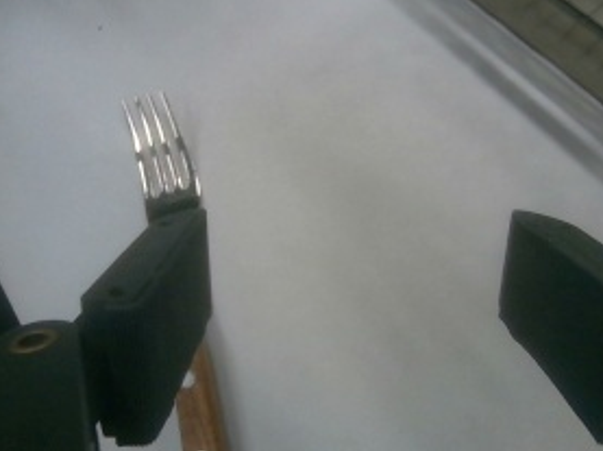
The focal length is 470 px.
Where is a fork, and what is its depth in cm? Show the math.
Pixel: (170, 186)
Opposite edges: (137, 160), (186, 149)
Span in the image = sqrt((186 - 137)^2 + (160 - 149)^2) = 50 px
Real span ≈ 2.3 cm
Distance from the camera = focal length * real span / span in the image = 470 * 2.3 / 50 = 21.6 cm
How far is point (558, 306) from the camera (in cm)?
7.9
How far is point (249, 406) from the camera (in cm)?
17.2
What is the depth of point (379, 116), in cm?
19.8
